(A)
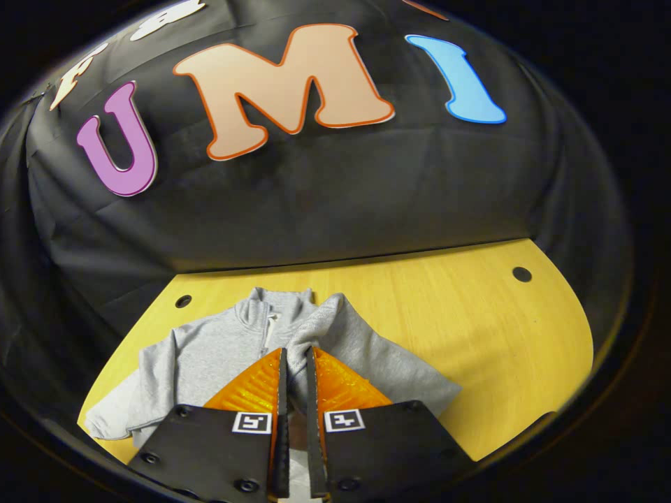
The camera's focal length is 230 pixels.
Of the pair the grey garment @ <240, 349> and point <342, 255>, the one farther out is point <342, 255>.
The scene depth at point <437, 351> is 32 centimeters.
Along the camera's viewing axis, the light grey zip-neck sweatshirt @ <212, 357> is 35 centimeters out.
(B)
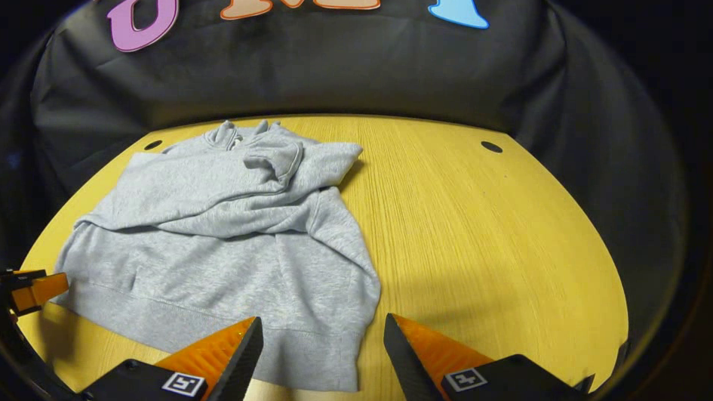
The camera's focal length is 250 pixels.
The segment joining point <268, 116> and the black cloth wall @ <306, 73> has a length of 18 centimeters.
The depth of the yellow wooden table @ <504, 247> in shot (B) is 27 centimeters.
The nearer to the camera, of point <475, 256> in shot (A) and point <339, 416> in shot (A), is point <339, 416> in shot (A).
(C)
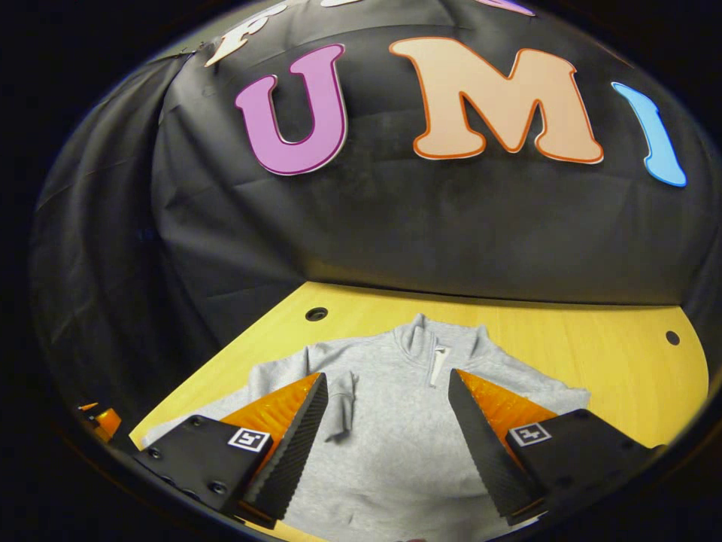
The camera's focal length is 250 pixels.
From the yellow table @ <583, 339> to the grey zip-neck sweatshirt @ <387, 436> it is 42 centimeters.
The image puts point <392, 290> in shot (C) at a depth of 62 centimeters.
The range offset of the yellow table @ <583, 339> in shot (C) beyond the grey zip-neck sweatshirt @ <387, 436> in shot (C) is 7 centimeters.
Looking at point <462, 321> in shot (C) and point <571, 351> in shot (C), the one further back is point <462, 321> in shot (C).
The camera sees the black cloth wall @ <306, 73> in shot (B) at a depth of 53 centimeters.
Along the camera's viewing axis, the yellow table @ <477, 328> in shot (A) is 34 centimeters out.
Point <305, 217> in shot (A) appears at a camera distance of 49 centimeters.
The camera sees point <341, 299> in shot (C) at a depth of 63 centimeters.
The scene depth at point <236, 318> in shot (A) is 43 centimeters.
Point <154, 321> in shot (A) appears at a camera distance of 46 centimeters.
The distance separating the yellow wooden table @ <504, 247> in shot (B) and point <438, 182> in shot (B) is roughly 16 centimeters.
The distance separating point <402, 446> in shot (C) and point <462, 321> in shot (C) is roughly 33 centimeters.
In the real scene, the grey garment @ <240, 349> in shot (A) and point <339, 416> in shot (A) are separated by 38 centimeters, point to point.
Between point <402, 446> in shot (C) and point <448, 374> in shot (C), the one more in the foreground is point <402, 446> in shot (C).
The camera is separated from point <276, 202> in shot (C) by 54 centimeters.
